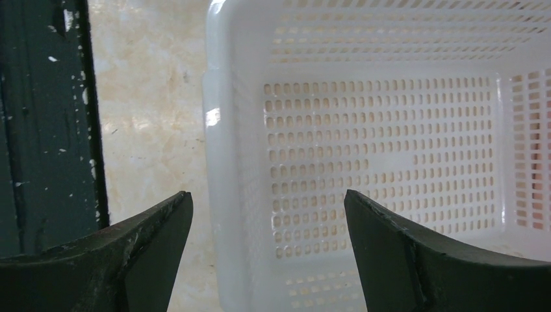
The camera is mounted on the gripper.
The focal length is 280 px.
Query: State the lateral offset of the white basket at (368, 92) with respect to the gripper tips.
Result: right: 3.9 in
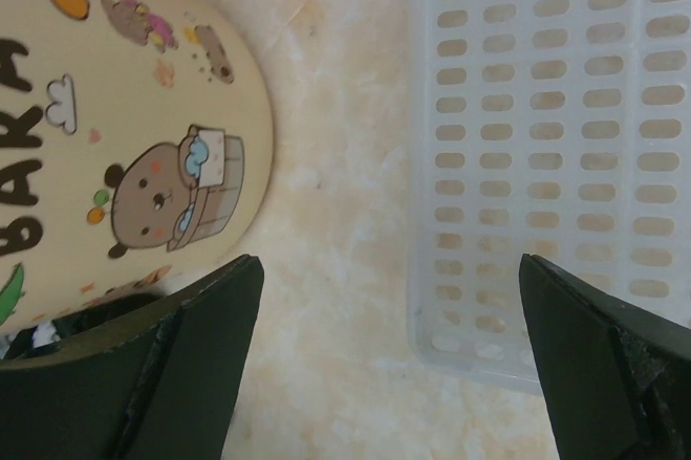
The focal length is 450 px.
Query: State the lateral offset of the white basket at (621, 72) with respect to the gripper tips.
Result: right: 4.5 in
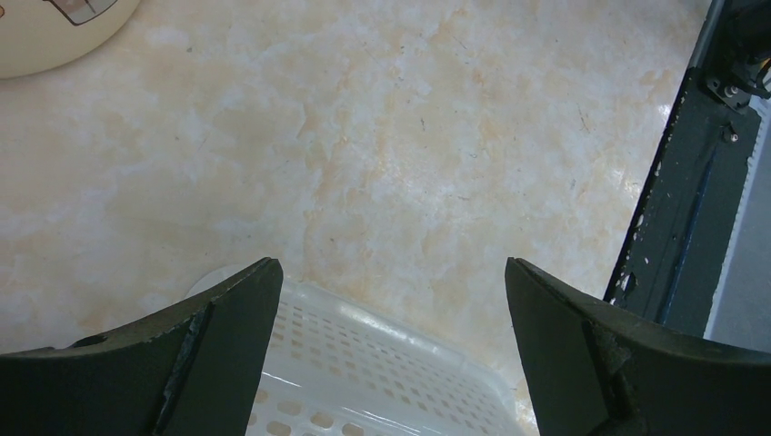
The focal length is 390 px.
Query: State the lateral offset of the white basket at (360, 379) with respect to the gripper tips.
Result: left: 0.6 in
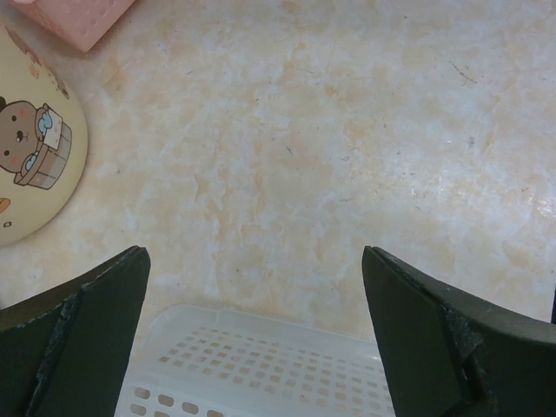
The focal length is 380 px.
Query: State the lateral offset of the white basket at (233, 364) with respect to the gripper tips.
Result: left: 0.5 in
